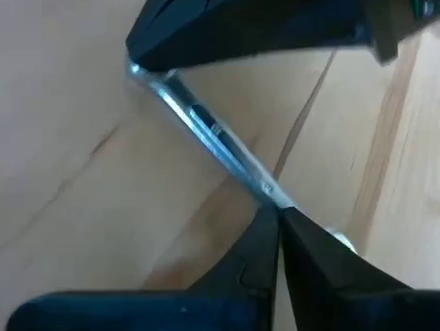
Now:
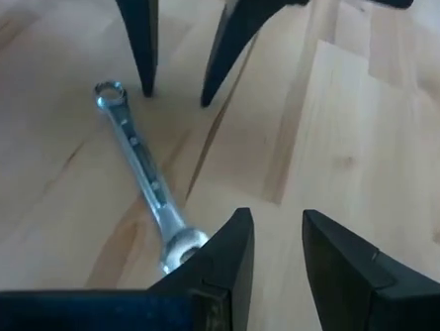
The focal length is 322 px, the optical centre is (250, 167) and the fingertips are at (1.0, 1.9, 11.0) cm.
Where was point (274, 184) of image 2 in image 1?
[363, 213]
